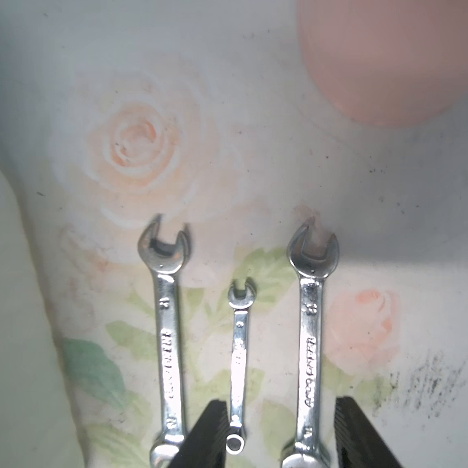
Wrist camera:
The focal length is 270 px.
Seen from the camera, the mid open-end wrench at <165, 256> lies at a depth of 14.7 cm.
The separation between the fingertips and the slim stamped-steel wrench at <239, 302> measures 6.4 cm.
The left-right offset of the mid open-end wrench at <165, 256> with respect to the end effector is 5.8 cm left.
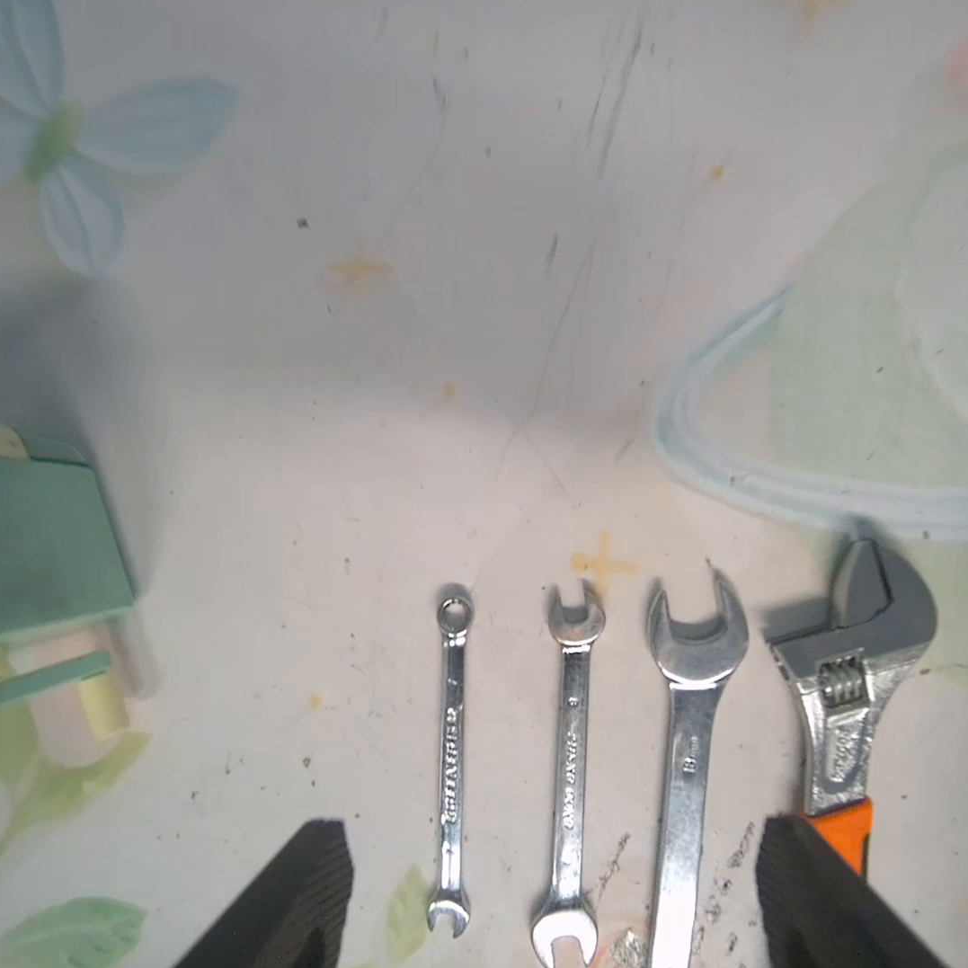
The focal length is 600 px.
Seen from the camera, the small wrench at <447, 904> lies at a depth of 21.6 cm.
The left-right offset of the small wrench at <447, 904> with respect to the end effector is 3.7 cm left.
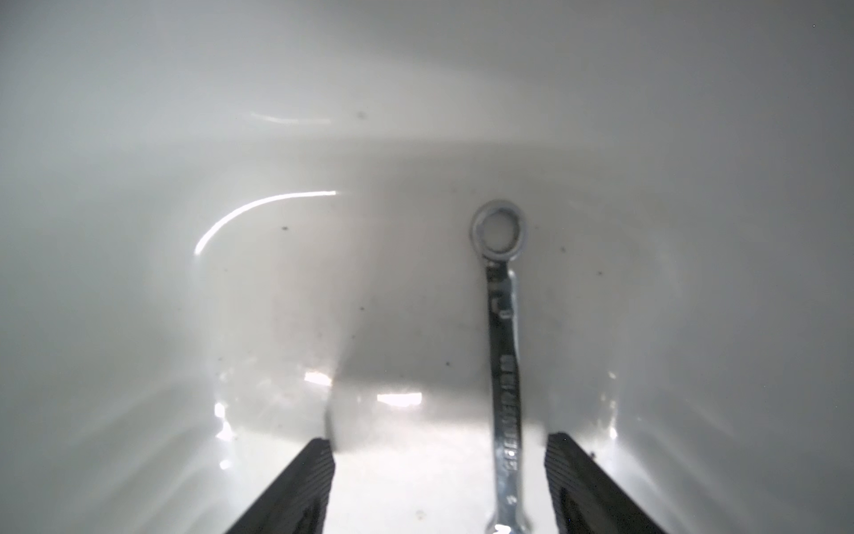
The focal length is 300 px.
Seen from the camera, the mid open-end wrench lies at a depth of 10.1 cm.
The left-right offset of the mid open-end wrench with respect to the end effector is 2.6 cm right.
